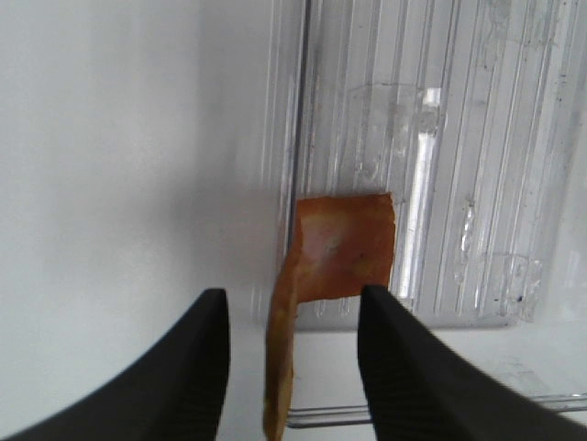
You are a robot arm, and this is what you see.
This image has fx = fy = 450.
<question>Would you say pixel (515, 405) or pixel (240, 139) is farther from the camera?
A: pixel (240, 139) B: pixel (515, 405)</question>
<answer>A</answer>
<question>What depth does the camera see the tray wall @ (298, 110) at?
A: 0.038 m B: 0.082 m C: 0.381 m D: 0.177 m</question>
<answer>D</answer>
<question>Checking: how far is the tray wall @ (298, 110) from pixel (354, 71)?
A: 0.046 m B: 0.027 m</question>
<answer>B</answer>
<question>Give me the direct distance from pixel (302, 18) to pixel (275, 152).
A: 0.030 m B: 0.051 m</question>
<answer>B</answer>
